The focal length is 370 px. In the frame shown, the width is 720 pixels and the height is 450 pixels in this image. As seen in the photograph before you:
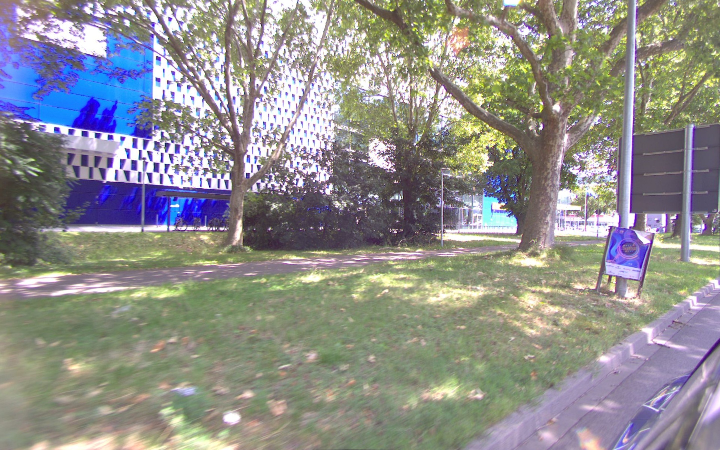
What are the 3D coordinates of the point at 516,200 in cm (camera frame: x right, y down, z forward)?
(1853, -230, 4290)

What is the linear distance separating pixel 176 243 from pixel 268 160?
7030 millimetres

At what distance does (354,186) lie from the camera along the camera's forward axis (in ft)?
68.4

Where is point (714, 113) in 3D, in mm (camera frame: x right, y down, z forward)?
(25373, -7312, 26282)

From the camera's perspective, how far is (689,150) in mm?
14013

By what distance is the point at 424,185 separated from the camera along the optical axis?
23.1 m

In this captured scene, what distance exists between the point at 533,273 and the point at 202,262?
10.6m

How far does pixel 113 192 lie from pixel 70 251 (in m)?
9.92

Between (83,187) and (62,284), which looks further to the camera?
(83,187)

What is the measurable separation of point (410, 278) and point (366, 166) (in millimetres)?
15367

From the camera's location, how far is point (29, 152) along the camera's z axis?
1196 centimetres

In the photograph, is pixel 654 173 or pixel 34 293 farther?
pixel 654 173

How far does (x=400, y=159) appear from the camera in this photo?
26137mm

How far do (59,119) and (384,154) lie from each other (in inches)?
836

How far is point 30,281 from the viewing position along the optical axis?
9.07 meters

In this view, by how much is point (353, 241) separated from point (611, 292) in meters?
17.9

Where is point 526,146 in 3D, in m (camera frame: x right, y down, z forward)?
(5.39, -2.24, 11.73)

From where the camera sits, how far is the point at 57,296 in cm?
664

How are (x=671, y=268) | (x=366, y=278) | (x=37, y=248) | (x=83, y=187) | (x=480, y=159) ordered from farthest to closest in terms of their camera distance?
(x=480, y=159), (x=83, y=187), (x=37, y=248), (x=671, y=268), (x=366, y=278)

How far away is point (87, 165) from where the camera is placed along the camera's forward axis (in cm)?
2485

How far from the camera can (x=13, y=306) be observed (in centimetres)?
602

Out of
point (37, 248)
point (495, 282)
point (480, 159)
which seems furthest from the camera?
point (480, 159)

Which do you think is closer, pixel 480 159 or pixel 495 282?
pixel 495 282
